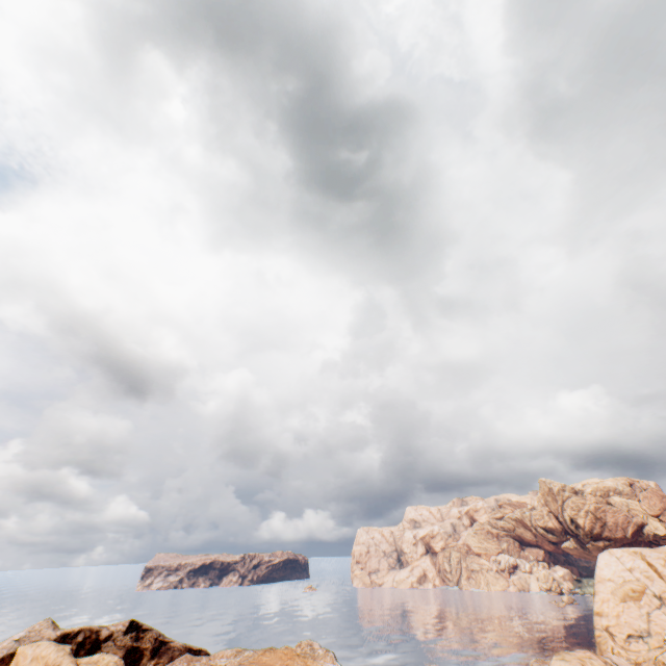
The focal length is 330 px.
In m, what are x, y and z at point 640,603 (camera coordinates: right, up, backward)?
(62.85, -55.19, -68.06)

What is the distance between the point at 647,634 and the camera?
212 feet

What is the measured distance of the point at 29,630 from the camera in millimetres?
58031

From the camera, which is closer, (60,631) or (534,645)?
(60,631)

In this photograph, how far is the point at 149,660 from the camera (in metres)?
64.2

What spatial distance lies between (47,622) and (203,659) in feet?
114

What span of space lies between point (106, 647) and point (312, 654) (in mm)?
39366

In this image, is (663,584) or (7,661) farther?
(663,584)

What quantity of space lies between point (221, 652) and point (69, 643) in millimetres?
29575

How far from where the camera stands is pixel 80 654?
5778 cm

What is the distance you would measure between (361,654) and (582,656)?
52639mm

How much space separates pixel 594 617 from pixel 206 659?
257 feet

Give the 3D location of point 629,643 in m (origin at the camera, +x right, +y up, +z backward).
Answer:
(58.29, -61.16, -65.56)

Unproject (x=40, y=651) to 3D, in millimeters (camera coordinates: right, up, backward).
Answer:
(-43215, -47053, -49125)

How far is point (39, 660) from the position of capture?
48.0 meters

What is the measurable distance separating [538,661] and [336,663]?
43.8m

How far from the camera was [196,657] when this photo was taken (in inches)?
1927

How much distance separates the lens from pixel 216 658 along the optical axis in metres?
49.6

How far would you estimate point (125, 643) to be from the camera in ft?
207

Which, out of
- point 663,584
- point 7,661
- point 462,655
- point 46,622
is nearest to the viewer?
point 7,661

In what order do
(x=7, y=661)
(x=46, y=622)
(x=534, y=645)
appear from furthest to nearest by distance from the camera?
(x=534, y=645) > (x=46, y=622) > (x=7, y=661)

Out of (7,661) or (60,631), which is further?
(60,631)

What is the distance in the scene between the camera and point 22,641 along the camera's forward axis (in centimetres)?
5391
